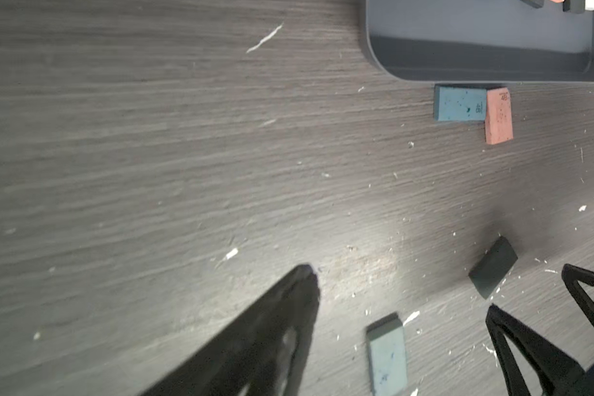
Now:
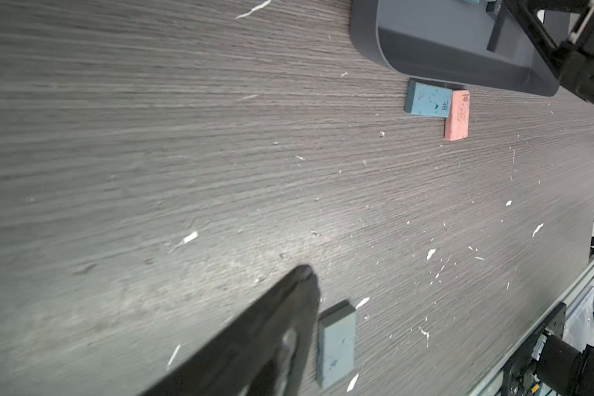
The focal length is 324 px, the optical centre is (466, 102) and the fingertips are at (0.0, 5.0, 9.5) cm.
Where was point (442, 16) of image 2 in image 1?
[465, 12]
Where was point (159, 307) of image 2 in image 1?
[212, 315]
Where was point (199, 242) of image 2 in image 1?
[240, 257]
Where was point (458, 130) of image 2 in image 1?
[500, 132]
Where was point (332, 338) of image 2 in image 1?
[379, 352]
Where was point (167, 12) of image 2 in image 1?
[186, 57]
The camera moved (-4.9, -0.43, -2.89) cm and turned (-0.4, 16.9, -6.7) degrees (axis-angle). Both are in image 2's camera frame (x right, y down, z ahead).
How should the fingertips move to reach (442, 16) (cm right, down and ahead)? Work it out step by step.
Same point in image 1: (465, 12)
Lens distortion: small
Without the rotation = (465, 12) rotated by (0.4, -16.9, 6.7) degrees = (378, 1)
Shift in x = 378 - 442 = -64 px
Pixels from centre = 378 - 466 = -88 px
Depth = (focal length * move right - pixels from centre * move ahead) / shift = (324 * (-4.9) - (-88) * (-2.89)) / (-64) = (-1587.6 - 254.32) / (-64) = -1841.92 / (-64) = 28.8 cm
Right of the camera ≈ -2.1 cm
Down from the camera ≈ -7.1 cm
From the fingertips = (right, down, depth) - fingertips = (-2.1, -7.1, 28.8) - (0.0, 5.0, 9.5) = (-2.1, -12.1, 19.3) cm
Between the fingers? no
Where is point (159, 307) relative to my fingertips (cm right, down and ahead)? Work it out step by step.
Same point in image 1: (212, 315)
Lens distortion: small
Without the rotation = (212, 315) rotated by (0.4, -16.9, 6.7) degrees = (-32, 344)
Shift in x = -32 - 159 = -191 px
Pixels from centre = -32 - 466 = -498 px
Depth = (focal length * move right - pixels from centre * move ahead) / shift = (324 * (-4.9) - (-498) * (-2.89)) / (-191) = (-1587.6 - 1439.22) / (-191) = -3026.82 / (-191) = 15.8 cm
Right of the camera ≈ -15.0 cm
Down from the camera ≈ 9.4 cm
From the fingertips = (right, down, depth) - fingertips = (-15.0, 9.4, 15.8) - (0.0, 5.0, 9.5) = (-15.0, 4.4, 6.3) cm
Between the fingers? no
